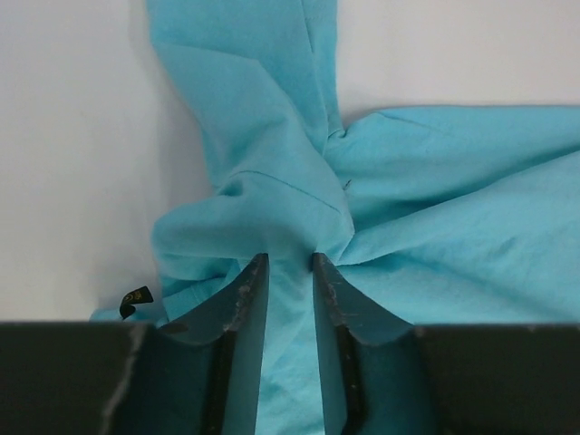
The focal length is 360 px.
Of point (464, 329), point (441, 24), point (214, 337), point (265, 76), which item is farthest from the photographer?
point (441, 24)

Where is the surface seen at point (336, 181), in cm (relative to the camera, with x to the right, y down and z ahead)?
(2.1, -1.9, 17.3)

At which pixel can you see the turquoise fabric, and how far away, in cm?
(273, 208), 15.5 cm

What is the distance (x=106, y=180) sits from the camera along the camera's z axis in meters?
0.187

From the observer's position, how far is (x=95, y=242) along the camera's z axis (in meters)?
0.192

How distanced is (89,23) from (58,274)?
132 millimetres

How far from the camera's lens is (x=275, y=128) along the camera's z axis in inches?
6.22

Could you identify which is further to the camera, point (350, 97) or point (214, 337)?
point (350, 97)

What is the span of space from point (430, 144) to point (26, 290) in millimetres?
237

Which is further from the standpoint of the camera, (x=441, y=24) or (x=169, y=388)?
(x=441, y=24)

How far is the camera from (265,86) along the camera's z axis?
0.527 ft

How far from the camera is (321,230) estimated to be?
0.163 metres

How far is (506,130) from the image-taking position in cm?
20.0

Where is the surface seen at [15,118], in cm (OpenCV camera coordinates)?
(-14.0, -5.2, 17.7)

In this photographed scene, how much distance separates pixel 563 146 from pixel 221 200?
0.198m

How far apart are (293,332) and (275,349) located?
0.013 metres

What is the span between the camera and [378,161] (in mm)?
194

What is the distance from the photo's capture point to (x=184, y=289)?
7.55 inches
